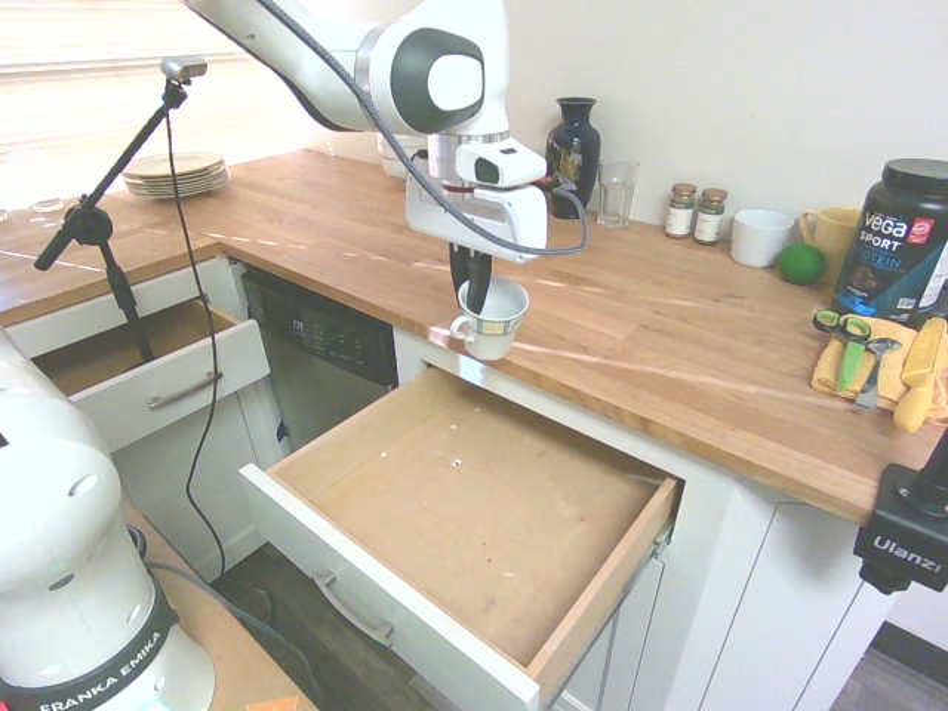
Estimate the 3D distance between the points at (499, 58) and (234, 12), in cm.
24.0
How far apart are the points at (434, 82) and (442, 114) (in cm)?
2.8
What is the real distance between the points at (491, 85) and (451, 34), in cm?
7.4
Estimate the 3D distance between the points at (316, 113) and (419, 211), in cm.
16.8
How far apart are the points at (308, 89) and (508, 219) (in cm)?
22.9
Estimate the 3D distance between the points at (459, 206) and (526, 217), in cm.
9.9
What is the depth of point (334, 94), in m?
0.538
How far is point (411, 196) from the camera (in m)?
0.702
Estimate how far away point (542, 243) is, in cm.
61.3
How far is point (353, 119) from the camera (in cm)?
55.1
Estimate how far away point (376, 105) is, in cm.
51.2
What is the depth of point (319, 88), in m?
0.545
